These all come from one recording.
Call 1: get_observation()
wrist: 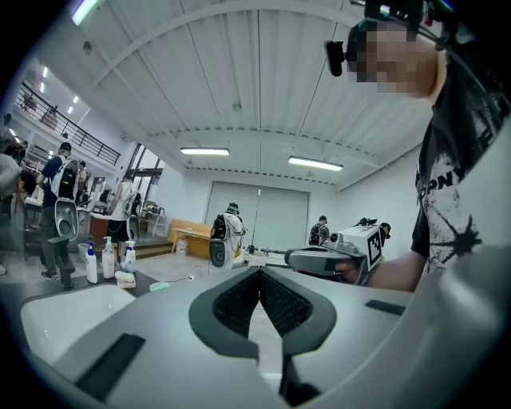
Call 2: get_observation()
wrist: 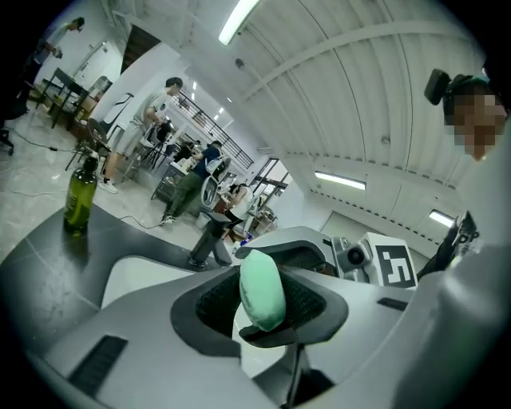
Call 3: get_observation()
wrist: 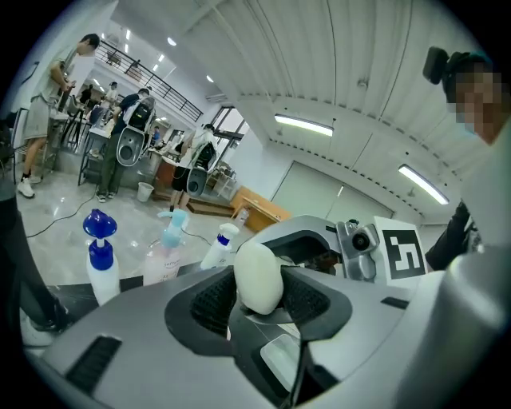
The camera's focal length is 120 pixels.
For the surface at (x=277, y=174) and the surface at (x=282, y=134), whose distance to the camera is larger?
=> the surface at (x=277, y=174)
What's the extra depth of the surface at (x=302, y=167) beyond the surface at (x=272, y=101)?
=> 160 cm
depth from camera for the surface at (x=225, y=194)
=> 419 cm
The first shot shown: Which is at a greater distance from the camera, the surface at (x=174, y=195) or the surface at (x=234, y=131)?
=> the surface at (x=174, y=195)
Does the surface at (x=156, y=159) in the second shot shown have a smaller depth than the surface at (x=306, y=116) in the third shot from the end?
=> no
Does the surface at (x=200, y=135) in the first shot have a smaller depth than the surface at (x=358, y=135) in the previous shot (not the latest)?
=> no
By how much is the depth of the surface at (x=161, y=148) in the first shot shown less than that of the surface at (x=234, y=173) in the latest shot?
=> 125 cm
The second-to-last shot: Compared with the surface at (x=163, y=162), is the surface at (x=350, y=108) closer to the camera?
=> yes
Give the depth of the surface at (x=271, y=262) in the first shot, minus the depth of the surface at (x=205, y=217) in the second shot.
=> 39 cm
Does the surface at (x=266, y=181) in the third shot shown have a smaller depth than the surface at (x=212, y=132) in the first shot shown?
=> no
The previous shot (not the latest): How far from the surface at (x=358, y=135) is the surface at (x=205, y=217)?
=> 318 cm
